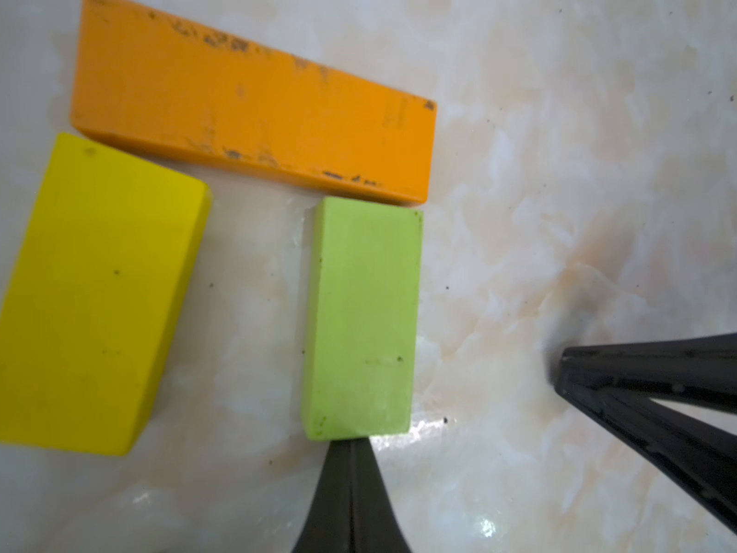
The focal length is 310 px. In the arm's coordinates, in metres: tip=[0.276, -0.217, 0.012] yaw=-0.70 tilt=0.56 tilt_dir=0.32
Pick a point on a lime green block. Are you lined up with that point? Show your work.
Lime green block: pixel (369, 237)
Going straight down, the gripper lands at: (348, 440)
Offset right in the picture ≈ 0.001 m
Offset up in the picture ≈ 0.058 m
Picture right, in the arm's axes = (cos(yaw), sin(yaw)) = (cos(-0.70), sin(-0.70)) = (0.765, -0.644)
Picture up, in the arm's axes = (-sin(yaw), cos(yaw)) = (0.644, 0.765)
Move = offset right × picture right + offset up × picture up = 0.001 × (0.765, -0.644) + 0.058 × (0.644, 0.765) = (0.038, 0.044) m
Target = tip + move = (0.276, -0.217) + (0.038, 0.044) = (0.314, -0.173) m
Length of the move = √(0.038² + 0.044²) = 0.058 m
Lined up (within 0.02 m)? 0.058 ≥ 0.02, so no
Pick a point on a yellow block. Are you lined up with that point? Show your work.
Yellow block: pixel (74, 361)
Going straight down, the gripper lands at: (348, 440)
Offset right in the picture ≈ -0.065 m
Offset up in the picture ≈ 0.032 m
Picture right, in the arm's axes = (cos(yaw), sin(yaw)) = (cos(-0.70), sin(-0.70)) = (0.765, -0.644)
Picture up, in the arm's axes = (-sin(yaw), cos(yaw)) = (0.644, 0.765)
Move = offset right × picture right + offset up × picture up = -0.065 × (0.765, -0.644) + 0.032 × (0.644, 0.765) = (-0.029, 0.066) m
Target = tip + move = (0.276, -0.217) + (-0.029, 0.066) = (0.247, -0.151) m
Length of the move = √((-0.029)² + 0.066²) = 0.072 m
Lined up (within 0.02 m)? 0.072 ≥ 0.02, so no
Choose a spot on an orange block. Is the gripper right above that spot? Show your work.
Orange block: pixel (181, 91)
Going straight down, the gripper lands at: (348, 440)
Offset right in the picture ≈ -0.044 m
Offset up in the picture ≈ 0.088 m
Picture right, in the arm's axes = (cos(yaw), sin(yaw)) = (cos(-0.70), sin(-0.70)) = (0.765, -0.644)
Picture up, in the arm's axes = (-sin(yaw), cos(yaw)) = (0.644, 0.765)
Move = offset right × picture right + offset up × picture up = -0.044 × (0.765, -0.644) + 0.088 × (0.644, 0.765) = (0.023, 0.096) m
Target = tip + move = (0.276, -0.217) + (0.023, 0.096) = (0.299, -0.121) m
Length of the move = √(0.023² + 0.096²) = 0.099 m
Lined up (within 0.02 m)? 0.099 ≥ 0.02, so no
